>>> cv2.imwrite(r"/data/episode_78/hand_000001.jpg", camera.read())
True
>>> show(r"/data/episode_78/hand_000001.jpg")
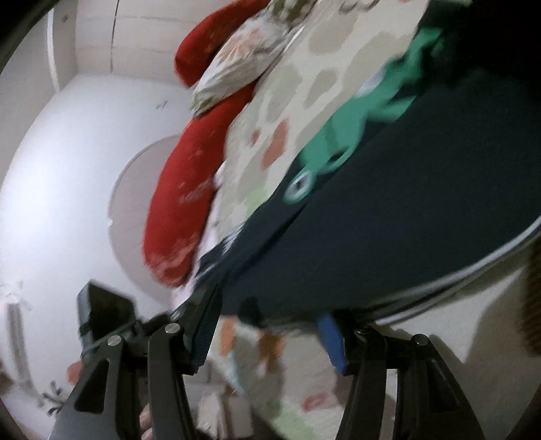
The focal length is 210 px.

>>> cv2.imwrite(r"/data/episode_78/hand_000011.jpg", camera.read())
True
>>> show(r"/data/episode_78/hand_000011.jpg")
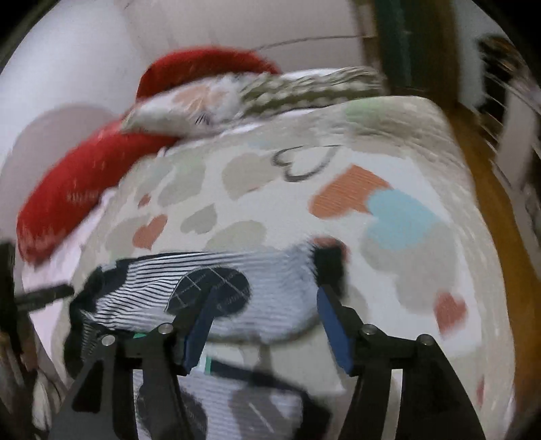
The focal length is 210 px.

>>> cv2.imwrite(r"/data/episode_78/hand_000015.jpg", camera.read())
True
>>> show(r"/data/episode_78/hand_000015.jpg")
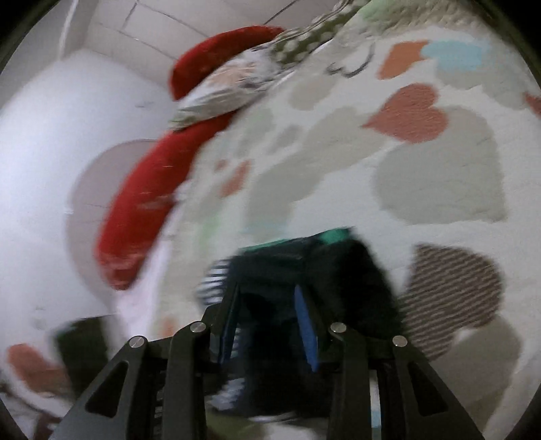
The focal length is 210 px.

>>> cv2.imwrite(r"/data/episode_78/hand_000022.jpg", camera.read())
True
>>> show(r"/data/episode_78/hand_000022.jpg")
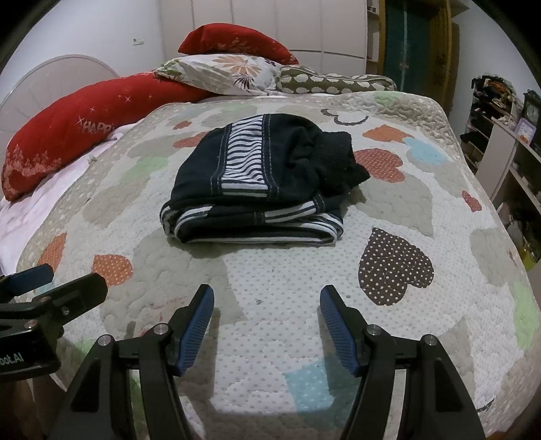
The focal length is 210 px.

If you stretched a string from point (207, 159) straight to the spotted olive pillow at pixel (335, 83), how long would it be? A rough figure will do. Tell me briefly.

593 millimeters

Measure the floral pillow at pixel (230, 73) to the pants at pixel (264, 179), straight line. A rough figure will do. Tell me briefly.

I get 610 millimeters.

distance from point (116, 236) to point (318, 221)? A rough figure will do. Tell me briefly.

Just about 207 millimeters.

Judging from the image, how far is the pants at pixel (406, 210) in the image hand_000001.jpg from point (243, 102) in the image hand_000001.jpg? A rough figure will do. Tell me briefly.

Straight line: 680 millimeters.

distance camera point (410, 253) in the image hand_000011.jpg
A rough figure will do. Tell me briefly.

I'd estimate 183 millimeters.

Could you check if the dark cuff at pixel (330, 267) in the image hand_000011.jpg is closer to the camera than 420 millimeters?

yes

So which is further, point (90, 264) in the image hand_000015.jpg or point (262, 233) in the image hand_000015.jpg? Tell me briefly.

Point (90, 264) in the image hand_000015.jpg, by depth.

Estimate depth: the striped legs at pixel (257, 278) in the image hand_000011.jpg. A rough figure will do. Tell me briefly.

Approximately 230 millimeters.

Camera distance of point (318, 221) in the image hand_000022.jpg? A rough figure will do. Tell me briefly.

Looks like 161 millimeters.

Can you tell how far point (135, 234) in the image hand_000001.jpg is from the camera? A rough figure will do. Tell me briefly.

I'd say 1338 millimeters.

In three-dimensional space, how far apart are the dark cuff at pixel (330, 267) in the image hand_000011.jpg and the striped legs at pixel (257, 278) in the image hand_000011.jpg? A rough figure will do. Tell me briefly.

Best guess: 81 millimeters.

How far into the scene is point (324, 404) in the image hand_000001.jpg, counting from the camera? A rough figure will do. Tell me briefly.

About 112 millimeters.

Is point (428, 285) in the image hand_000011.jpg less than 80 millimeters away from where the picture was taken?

no

